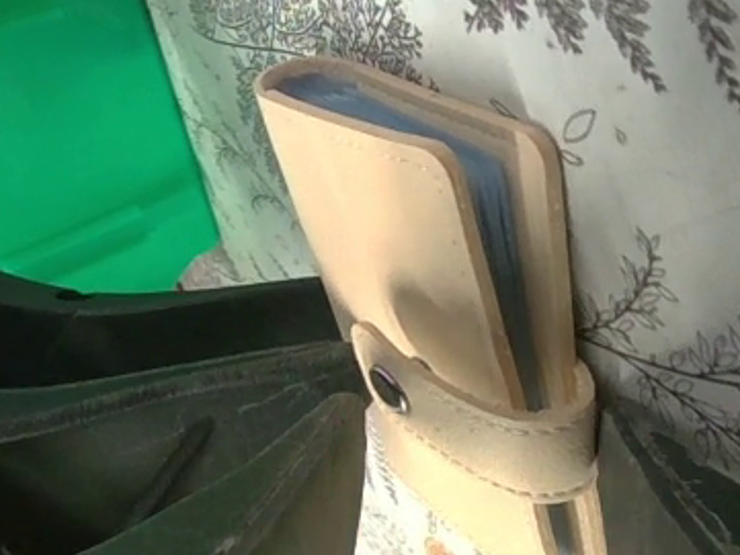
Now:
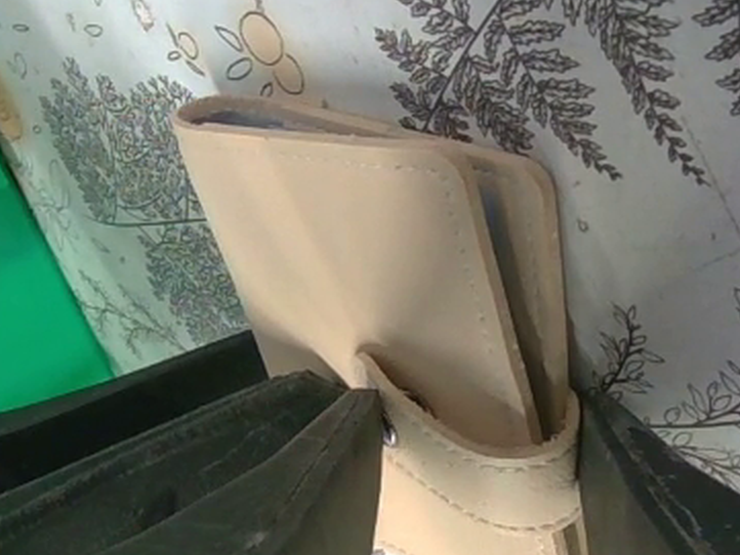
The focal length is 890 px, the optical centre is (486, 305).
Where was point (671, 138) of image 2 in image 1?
[721, 56]
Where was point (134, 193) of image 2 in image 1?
[230, 11]
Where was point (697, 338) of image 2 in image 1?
[714, 286]
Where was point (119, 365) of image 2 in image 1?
[210, 182]
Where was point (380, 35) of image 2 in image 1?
out of view
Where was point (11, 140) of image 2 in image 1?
out of view
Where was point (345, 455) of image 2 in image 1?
on the gripper
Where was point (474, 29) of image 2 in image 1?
out of view
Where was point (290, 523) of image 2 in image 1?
on the gripper
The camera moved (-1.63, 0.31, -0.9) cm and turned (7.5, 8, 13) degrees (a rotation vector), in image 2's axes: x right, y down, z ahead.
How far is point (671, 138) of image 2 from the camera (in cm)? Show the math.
In image 1: (721, 56)
Lens distortion: small
Corrected for the turn = (721, 56) rotated by (-7.5, -8, -13) degrees = (542, 151)
Disparity in x = 542 - 671 = -129 px
Pixels from centre = 542 - 486 = 56 px
Depth = (focal length · move right - pixels from centre · move ahead) / disparity = (890 · (-1.63) - 56 · (-0.9)) / (-129) = (-1450.7 - (-50.4)) / (-129) = -1400.3 / (-129) = 10.9 cm
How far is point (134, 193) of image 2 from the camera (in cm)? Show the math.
In image 1: (230, 11)
Lens distortion: small
Corrected for the turn = (230, 11) rotated by (-7.5, -8, -13) degrees = (51, 202)
Disparity in x = 51 - 134 = -83 px
Pixels from centre = 51 - 486 = -435 px
Depth = (focal length · move right - pixels from centre · move ahead) / disparity = (890 · (-1.63) - (-435) · (-0.9)) / (-83) = (-1450.7 - 391.5) / (-83) = -1842.2 / (-83) = 22.2 cm
